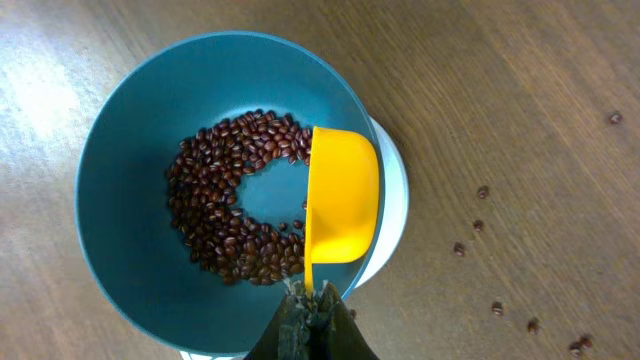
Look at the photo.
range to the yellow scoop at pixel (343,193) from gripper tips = 53 mm
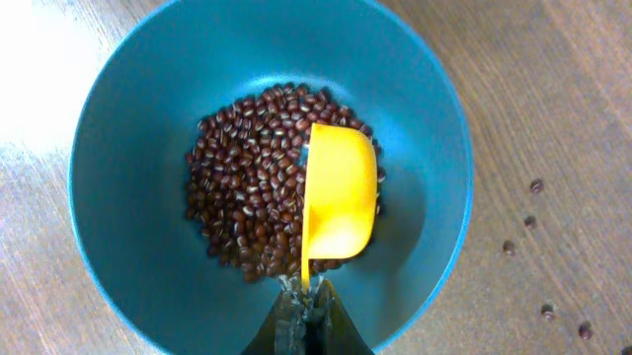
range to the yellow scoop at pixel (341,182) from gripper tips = 52 mm
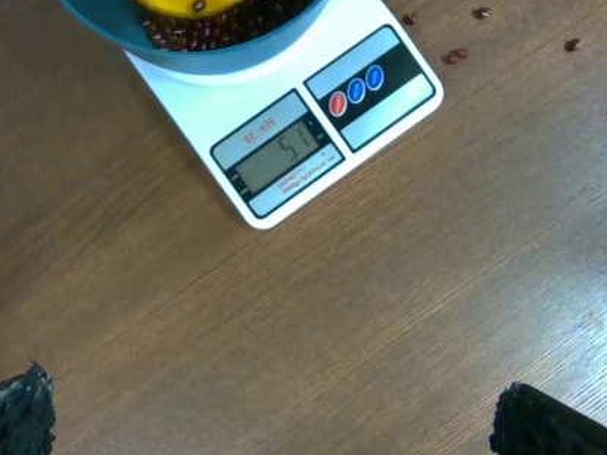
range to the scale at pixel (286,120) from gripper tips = 234 mm
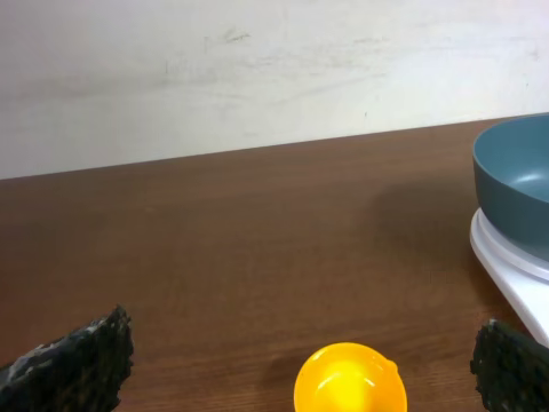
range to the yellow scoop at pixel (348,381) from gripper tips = 161 mm
